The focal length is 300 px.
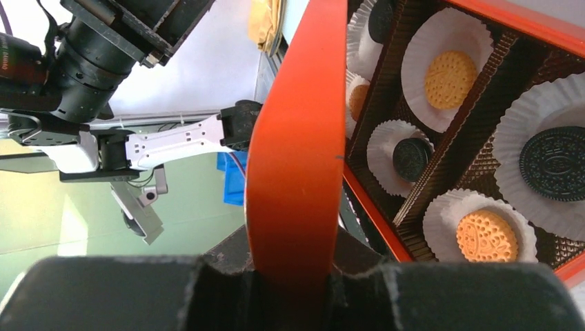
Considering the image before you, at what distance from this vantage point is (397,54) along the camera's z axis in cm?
28.2

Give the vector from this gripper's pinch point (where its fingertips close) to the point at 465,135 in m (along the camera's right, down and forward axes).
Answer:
(0.130, -0.040, 0.073)

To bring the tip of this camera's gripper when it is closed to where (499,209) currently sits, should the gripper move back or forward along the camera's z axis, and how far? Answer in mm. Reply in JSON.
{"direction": "forward", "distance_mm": 67}

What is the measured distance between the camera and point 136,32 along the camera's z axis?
0.858ft

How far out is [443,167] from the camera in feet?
0.802

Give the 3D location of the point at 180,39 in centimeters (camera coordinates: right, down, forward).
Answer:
(-11.0, -12.1, 28.3)

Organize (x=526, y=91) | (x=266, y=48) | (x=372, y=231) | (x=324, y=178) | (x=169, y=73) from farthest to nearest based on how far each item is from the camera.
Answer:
(x=169, y=73)
(x=266, y=48)
(x=372, y=231)
(x=526, y=91)
(x=324, y=178)

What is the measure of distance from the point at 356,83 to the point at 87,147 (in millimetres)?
402

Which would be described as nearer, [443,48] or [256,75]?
[443,48]

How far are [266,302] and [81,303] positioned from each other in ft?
0.151

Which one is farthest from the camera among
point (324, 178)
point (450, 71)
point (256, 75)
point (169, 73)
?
point (256, 75)

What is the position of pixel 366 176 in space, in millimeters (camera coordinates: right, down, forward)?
(84, 13, 351)

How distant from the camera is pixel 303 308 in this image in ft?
0.231

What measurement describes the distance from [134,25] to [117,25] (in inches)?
0.50

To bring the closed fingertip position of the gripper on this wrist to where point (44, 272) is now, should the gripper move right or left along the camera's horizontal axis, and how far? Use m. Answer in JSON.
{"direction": "left", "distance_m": 0.026}

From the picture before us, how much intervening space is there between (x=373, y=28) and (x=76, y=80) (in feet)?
1.000

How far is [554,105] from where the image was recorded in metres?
0.180

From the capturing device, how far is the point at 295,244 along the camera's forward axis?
6.1 centimetres

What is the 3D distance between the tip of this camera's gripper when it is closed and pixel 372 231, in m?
0.287

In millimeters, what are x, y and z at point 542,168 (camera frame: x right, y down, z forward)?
(160, 2, 190)

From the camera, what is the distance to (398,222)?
288 millimetres

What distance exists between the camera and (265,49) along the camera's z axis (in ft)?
2.171

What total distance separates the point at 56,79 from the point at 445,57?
0.350m

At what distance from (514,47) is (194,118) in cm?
81.7

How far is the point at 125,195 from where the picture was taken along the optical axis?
0.745 m

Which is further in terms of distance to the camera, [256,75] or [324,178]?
[256,75]

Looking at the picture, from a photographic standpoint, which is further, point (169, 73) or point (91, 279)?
point (169, 73)
